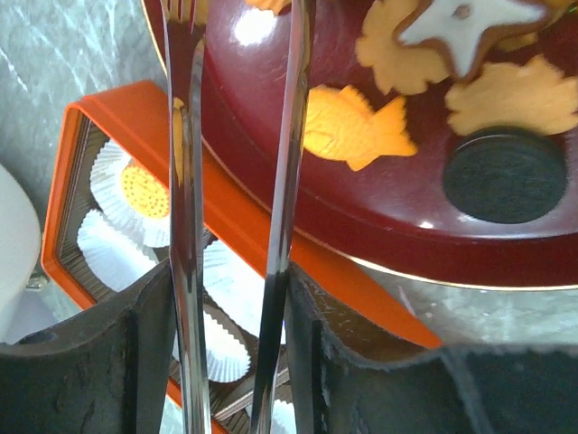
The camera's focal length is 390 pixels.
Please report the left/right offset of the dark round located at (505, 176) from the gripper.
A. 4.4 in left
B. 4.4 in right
B.
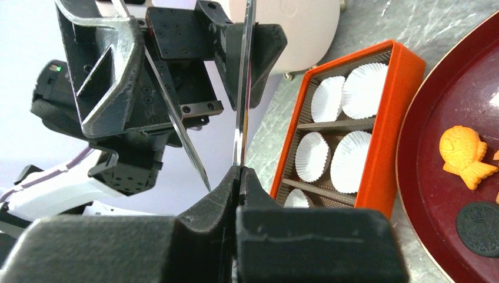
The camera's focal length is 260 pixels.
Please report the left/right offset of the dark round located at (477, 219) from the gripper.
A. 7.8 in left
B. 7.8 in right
B.
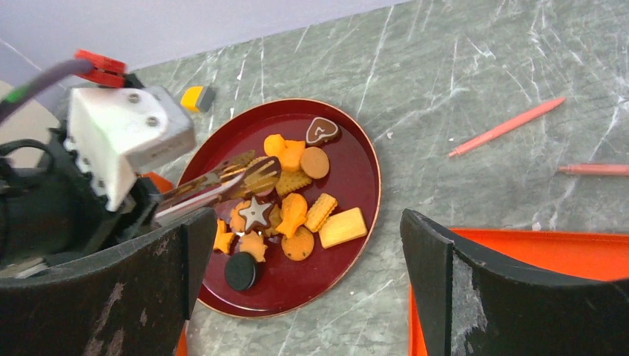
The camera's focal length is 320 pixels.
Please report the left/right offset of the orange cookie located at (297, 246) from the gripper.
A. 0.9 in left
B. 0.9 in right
A.
